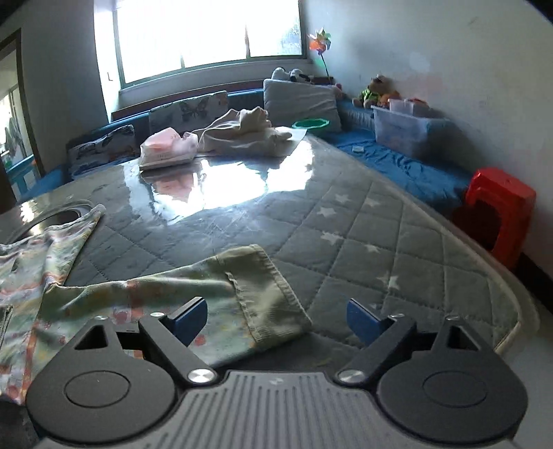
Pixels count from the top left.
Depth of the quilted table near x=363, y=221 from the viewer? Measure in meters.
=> 0.27 metres
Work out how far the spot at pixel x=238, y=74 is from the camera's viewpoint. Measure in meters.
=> 2.23 metres
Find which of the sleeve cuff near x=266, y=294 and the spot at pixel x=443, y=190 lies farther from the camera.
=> the spot at pixel x=443, y=190
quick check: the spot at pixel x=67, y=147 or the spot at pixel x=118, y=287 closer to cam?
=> the spot at pixel x=118, y=287
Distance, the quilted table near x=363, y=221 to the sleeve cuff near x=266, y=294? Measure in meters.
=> 0.14 metres
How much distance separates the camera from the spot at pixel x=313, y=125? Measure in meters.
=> 1.70 metres
